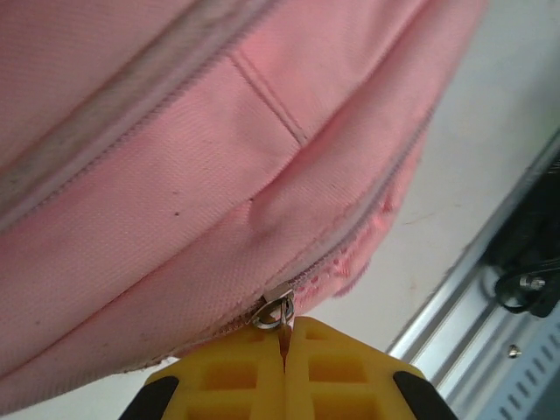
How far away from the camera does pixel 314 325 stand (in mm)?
85

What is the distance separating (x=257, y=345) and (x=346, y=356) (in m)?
0.019

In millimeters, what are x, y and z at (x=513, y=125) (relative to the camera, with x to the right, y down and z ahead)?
(160, -58, 234)

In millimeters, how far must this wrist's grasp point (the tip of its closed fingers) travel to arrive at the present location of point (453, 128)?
186

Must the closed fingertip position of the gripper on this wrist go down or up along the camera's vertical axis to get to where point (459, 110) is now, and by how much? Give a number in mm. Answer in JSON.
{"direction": "up", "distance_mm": 98}

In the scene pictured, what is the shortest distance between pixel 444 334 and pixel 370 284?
68 mm

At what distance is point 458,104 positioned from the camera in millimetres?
218

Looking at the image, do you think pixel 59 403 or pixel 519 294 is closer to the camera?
pixel 59 403

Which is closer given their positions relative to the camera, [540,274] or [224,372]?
[224,372]

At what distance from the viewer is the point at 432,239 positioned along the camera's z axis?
21.6 centimetres

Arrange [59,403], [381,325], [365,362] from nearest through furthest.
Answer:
[365,362]
[59,403]
[381,325]

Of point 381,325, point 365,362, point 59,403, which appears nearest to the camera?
point 365,362

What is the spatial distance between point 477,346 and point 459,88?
0.172 m

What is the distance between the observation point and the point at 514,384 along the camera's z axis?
245 millimetres

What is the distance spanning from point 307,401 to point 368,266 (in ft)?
0.500

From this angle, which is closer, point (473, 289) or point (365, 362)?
point (365, 362)

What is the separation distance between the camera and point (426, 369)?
0.718 feet

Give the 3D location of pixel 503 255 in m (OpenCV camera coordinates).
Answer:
(0.151, 0.031, 0.230)

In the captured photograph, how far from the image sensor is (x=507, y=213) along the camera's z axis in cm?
23.6

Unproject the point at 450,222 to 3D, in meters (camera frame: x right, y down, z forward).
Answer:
(0.109, 0.008, 0.220)

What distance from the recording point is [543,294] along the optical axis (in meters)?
0.238

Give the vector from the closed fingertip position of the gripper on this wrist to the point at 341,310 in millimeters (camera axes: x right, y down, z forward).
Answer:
(34, 23, 104)

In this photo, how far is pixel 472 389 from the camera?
9.14 inches

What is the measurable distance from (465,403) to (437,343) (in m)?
0.051

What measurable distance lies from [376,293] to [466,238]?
75 mm

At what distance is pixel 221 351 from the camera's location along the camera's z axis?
2.88 inches

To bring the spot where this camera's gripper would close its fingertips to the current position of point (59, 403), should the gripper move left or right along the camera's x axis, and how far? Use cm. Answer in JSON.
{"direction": "left", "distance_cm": 10.1}
